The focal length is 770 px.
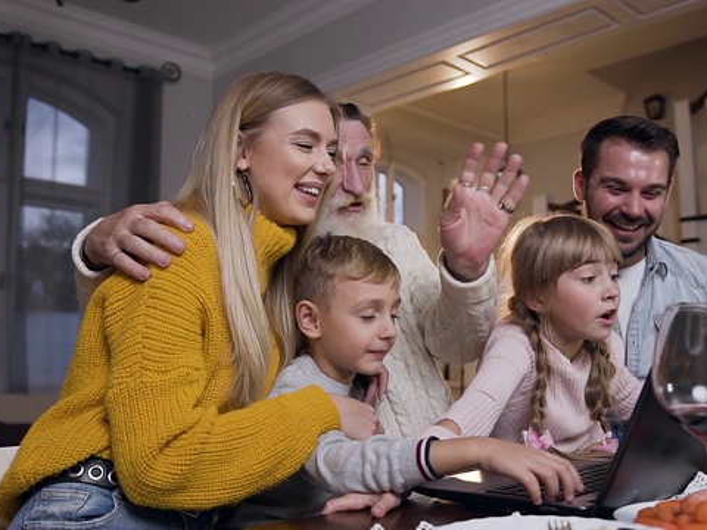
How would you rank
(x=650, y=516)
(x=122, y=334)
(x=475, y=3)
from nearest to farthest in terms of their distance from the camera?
(x=650, y=516) < (x=122, y=334) < (x=475, y=3)

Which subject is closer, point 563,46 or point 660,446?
point 660,446

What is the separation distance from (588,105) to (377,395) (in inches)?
250

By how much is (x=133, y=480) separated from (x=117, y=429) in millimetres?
70

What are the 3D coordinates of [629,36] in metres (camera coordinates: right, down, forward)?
(2.03, -1.68, 5.59)

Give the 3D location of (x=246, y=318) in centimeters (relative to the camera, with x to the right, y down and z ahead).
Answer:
(-16, 8, 116)

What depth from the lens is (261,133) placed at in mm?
1369

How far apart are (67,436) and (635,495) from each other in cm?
77

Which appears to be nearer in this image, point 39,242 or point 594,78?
point 39,242

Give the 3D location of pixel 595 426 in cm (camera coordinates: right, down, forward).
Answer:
(49, 33, 155)

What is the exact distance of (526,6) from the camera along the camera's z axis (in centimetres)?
360

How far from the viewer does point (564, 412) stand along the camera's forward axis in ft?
4.99

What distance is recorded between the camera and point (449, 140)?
7.97 metres

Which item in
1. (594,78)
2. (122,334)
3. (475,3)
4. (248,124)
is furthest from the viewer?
(594,78)

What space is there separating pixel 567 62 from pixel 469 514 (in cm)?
585

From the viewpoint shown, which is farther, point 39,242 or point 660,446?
point 39,242

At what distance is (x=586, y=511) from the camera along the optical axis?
0.83 m

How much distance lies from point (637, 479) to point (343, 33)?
162 inches

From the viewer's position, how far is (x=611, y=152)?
6.72ft

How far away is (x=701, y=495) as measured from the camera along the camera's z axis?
700mm

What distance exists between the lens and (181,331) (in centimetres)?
106

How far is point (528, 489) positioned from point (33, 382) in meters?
4.37

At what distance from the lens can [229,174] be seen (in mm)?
1300
